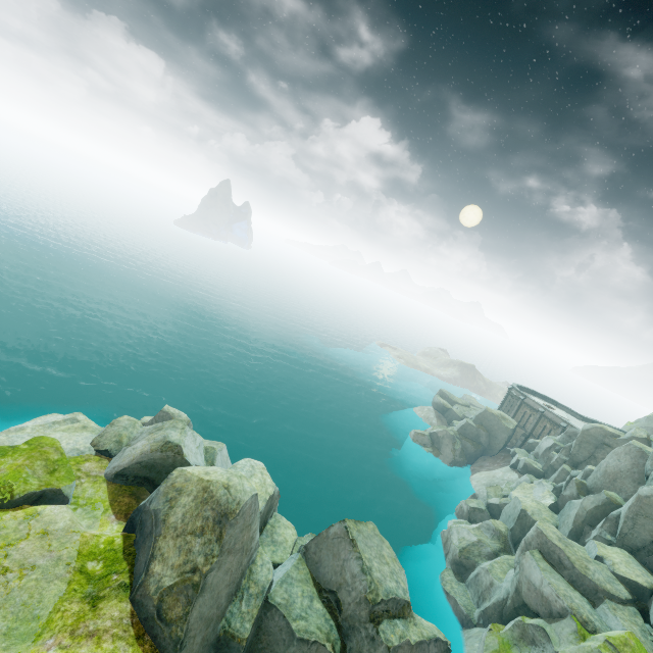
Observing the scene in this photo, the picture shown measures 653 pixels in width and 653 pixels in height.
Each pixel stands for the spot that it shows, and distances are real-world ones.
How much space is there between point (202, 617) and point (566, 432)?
43.5 meters

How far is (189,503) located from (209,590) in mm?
2888

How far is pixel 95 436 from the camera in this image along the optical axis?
1772 centimetres

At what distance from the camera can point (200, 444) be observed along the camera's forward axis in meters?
19.1

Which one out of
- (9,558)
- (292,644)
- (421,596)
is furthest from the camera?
(421,596)

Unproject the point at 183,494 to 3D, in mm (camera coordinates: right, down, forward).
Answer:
(-5584, 6538, 12719)

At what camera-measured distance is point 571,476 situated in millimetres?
31344

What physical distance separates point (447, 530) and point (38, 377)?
1849 inches

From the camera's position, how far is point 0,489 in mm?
11812

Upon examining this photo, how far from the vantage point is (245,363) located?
64.7 meters

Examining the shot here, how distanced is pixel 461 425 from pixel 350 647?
4027cm

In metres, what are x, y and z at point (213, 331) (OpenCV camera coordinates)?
(-27.34, 1.11, 79.19)

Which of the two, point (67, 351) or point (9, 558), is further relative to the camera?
point (67, 351)

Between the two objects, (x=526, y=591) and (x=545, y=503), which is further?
(x=545, y=503)

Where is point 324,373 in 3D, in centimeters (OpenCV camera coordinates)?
(-34, 1069, 7356)

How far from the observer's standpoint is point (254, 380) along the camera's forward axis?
57.2 meters

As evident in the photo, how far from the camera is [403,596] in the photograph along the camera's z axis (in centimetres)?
1382

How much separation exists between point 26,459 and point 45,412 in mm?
21522

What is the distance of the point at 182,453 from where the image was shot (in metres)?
16.2

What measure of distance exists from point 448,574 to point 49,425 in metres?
31.1

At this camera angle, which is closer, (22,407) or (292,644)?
(292,644)

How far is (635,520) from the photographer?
2195 centimetres

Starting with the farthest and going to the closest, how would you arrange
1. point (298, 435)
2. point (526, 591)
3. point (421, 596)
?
point (298, 435) → point (421, 596) → point (526, 591)
